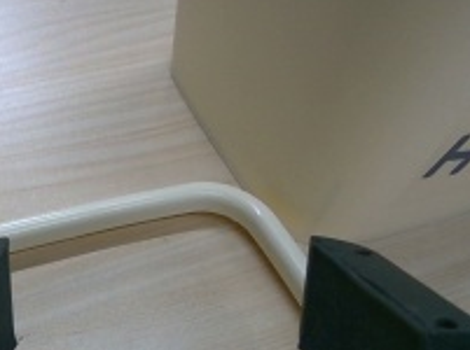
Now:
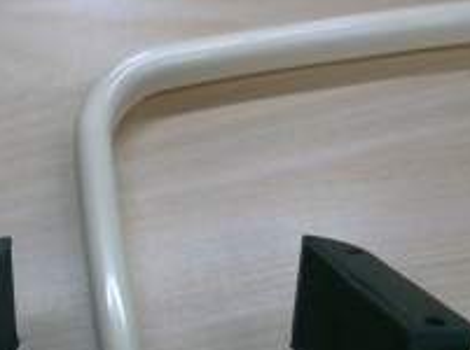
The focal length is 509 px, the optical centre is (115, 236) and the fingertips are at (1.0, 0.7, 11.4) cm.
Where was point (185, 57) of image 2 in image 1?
out of view
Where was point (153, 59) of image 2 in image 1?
out of view
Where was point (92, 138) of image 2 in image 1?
out of view
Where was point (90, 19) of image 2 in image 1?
out of view
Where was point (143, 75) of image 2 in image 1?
out of view
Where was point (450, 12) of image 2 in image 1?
[138, 199]
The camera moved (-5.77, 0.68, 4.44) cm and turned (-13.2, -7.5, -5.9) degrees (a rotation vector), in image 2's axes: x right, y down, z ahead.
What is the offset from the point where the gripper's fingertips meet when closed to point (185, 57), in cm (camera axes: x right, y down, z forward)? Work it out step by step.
In image 1: out of view, so can't triangulate
Estimated depth ≈ 14.0 cm
Right of the camera = (x - centre x) · depth / focal length = (185 - 115) · 14.0 / 509 = 1.9 cm
Down from the camera = (y - centre y) · depth / focal length = (57 - 236) · 14.0 / 509 = -4.9 cm
From the fingertips = (right, down, depth) - fingertips = (1.9, -4.9, 14.0) - (1.0, 0.7, 11.4) = (0.9, -5.6, 2.6) cm
Would the fingertips close on that exact spot? no
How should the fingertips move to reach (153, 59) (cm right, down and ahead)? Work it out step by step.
In image 1: out of view, so can't triangulate
Estimated depth ≈ 13.7 cm
Right of the camera = (x - centre x) · depth / focal length = (153 - 115) · 13.7 / 509 = 1.0 cm
Down from the camera = (y - centre y) · depth / focal length = (59 - 236) · 13.7 / 509 = -4.8 cm
From the fingertips = (right, down, depth) - fingertips = (1.0, -4.8, 13.7) - (1.0, 0.7, 11.4) = (0.0, -5.5, 2.3) cm
Would the fingertips close on that exact spot? no
